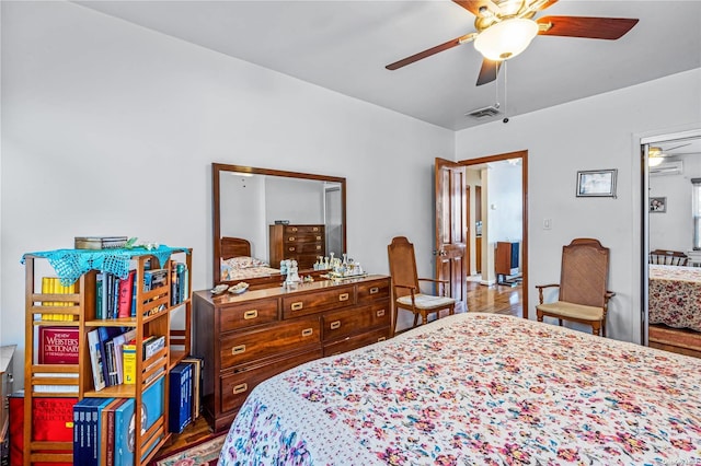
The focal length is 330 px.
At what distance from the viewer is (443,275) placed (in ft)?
13.4

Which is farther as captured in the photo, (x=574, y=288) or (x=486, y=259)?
(x=486, y=259)

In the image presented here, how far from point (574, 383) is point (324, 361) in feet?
3.11

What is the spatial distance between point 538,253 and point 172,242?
3.72 meters

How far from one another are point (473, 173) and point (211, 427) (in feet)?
23.2

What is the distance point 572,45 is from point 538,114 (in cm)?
147

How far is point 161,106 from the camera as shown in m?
2.29

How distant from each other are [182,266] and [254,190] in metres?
0.90

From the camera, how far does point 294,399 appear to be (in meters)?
1.13

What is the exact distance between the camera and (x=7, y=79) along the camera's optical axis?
5.98ft

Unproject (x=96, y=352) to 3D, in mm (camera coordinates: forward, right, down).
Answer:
(1628, -1237, 585)

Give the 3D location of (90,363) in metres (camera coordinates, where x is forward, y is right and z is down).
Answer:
(1.63, -1.27, 0.64)

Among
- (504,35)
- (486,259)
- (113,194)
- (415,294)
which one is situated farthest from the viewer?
(486,259)

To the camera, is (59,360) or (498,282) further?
(498,282)

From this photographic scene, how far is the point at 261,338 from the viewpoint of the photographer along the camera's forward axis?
2197mm

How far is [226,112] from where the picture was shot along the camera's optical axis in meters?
2.56

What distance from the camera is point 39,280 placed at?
6.25 ft

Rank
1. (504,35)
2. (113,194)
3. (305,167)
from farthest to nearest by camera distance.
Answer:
(305,167) > (113,194) > (504,35)

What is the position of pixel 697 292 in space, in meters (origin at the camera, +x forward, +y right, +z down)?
(3.13, 3.25, 0.56)

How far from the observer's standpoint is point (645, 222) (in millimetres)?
3193

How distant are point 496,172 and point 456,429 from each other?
22.4ft

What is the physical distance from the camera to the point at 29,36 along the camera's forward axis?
1876 mm

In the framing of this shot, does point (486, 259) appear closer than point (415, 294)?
No
